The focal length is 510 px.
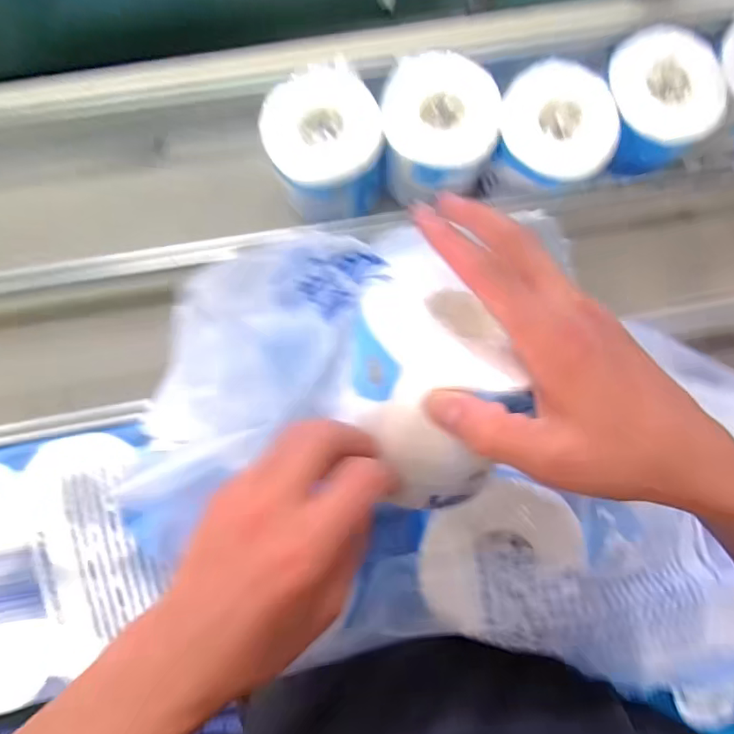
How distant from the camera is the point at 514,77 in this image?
487 mm

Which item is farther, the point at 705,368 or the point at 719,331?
the point at 719,331

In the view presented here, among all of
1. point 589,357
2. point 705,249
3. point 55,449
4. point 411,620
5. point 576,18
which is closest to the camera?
point 589,357

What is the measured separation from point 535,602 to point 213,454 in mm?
221

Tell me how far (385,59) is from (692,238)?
1.280 feet

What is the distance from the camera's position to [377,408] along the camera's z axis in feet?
0.885

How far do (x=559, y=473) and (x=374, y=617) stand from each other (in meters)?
0.162

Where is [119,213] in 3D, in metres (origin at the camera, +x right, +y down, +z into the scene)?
(-0.289, -0.179, 0.596)

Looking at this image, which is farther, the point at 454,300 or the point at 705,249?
the point at 705,249

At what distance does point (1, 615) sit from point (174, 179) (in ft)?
1.564

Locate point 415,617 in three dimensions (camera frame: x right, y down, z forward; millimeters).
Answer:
(30, 155, 316)

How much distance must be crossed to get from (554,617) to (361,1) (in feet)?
6.400

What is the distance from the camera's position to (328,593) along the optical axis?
24.5 cm

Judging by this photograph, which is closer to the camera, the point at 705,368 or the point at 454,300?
the point at 454,300

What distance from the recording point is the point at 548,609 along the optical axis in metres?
0.320

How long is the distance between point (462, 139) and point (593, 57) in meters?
0.155

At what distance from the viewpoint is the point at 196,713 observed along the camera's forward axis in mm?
236

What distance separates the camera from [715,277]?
0.554 metres

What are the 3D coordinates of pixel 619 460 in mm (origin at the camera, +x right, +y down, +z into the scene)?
(112, 41, 225)

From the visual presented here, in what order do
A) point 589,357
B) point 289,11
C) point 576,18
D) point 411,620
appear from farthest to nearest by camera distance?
1. point 289,11
2. point 576,18
3. point 411,620
4. point 589,357

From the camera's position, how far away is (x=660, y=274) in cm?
59.6

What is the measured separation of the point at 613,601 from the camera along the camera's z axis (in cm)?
34.1

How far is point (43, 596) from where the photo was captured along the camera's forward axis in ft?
1.462
